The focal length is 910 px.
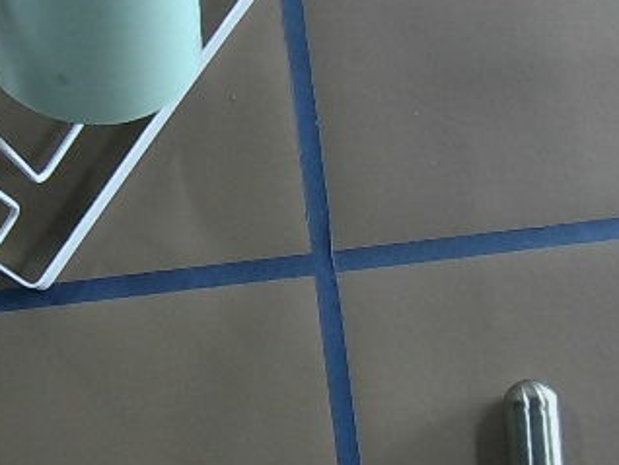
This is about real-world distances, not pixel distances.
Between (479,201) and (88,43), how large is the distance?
0.631 feet

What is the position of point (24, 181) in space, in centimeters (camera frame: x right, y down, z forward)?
(-12.4, -2.2, 40.4)

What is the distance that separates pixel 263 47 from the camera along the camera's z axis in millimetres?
416

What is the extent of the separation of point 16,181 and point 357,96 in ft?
0.507

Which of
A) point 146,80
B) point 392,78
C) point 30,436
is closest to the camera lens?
point 146,80

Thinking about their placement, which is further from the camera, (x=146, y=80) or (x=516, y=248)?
(x=516, y=248)

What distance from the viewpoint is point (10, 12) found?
0.287m

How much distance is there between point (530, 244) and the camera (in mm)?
405

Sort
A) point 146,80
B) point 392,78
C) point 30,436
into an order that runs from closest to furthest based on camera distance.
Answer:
point 146,80
point 30,436
point 392,78

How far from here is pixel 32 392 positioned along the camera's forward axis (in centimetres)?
39.0

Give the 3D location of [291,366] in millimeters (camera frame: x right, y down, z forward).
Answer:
(-8, 59, 394)

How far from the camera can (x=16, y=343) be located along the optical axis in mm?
393

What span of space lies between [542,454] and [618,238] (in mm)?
105

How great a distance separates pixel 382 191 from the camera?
407 mm

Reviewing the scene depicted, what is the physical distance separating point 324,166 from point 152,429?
138mm

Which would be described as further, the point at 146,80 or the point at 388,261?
the point at 388,261

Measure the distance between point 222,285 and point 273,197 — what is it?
4.5 cm

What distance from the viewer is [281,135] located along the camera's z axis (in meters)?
0.410

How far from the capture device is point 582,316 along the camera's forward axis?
400mm

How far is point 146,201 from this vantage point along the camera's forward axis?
404 mm

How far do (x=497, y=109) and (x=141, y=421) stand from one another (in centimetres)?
21.1

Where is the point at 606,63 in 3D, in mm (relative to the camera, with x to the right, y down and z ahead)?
(137, -78, 419)
